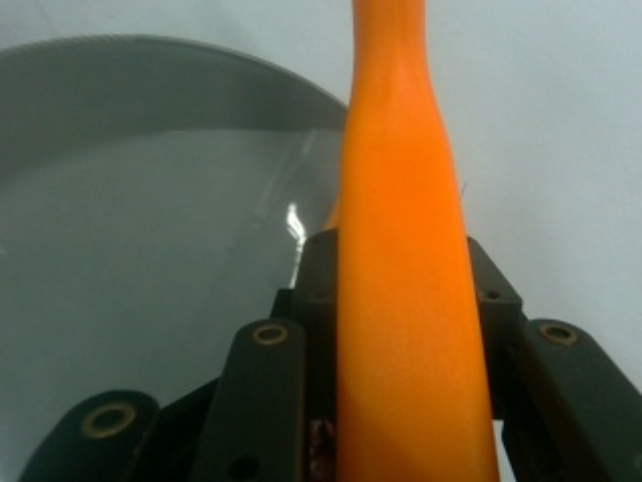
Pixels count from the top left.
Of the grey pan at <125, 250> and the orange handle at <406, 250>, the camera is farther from the grey pan.
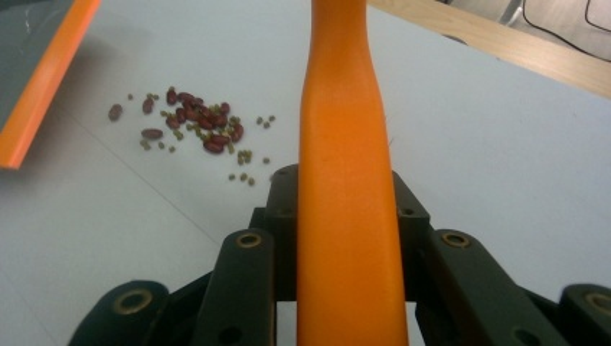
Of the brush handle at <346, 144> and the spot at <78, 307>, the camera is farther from the spot at <78, 307>.
